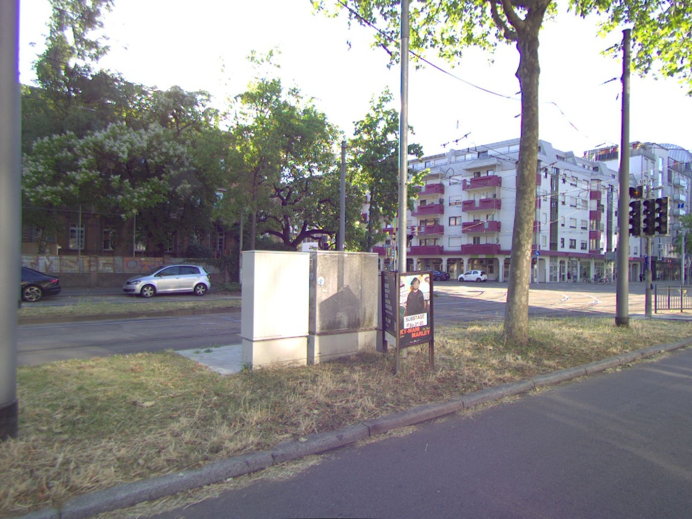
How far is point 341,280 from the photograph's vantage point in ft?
19.8

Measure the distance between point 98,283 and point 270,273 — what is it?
22.4 meters

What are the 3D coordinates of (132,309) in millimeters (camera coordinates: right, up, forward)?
(-6092, -1386, 11966)

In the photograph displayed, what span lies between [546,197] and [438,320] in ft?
168

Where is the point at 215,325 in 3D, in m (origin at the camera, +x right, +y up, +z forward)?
(-3.20, -1.56, 10.35)

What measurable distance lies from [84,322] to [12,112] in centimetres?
860

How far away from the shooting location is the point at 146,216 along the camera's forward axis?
29.8m

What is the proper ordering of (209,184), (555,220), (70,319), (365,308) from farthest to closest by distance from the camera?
(555,220)
(209,184)
(70,319)
(365,308)

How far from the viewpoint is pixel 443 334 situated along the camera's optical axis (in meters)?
7.42

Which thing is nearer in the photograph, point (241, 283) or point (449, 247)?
point (241, 283)

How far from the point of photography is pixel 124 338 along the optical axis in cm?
847

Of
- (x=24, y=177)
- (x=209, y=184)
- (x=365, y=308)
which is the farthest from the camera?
(x=209, y=184)

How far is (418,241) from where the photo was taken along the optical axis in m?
61.7

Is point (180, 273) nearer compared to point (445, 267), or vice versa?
point (180, 273)

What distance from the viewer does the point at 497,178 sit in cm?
5468

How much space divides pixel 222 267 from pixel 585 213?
55517mm

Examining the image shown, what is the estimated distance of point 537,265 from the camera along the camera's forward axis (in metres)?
55.4

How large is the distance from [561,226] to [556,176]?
6440 mm

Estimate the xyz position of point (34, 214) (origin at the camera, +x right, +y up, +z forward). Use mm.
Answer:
(-16831, 2327, 22574)

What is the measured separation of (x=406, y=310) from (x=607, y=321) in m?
7.19

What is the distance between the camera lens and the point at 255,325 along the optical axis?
5.23m

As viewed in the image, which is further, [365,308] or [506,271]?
[506,271]

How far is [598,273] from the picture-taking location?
57.0 m
